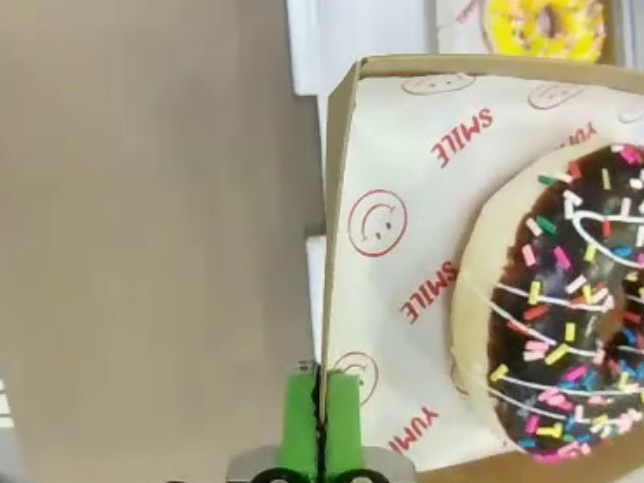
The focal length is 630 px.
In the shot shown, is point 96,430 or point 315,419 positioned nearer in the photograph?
point 315,419

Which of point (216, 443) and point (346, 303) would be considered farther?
point (216, 443)

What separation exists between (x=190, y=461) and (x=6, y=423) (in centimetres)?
27.5

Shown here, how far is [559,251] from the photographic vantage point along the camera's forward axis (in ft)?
0.493

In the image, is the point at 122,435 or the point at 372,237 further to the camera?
the point at 122,435

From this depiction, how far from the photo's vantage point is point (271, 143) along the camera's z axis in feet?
1.442

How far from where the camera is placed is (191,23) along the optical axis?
0.410m

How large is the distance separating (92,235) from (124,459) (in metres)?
0.195

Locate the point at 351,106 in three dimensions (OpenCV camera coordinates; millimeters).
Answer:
(7, -31, 143)

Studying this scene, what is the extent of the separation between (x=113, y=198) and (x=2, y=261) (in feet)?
0.336

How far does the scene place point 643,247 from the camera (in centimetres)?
15.6

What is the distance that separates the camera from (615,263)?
0.156 metres

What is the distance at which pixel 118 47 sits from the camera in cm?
40.7

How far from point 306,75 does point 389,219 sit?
0.880ft

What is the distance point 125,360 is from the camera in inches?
18.38

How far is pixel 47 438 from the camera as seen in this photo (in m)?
0.476

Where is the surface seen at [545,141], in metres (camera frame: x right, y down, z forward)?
(0.064, -0.028, 0.169)

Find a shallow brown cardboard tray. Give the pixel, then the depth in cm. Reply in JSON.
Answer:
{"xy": [525, 80], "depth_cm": 16.0}
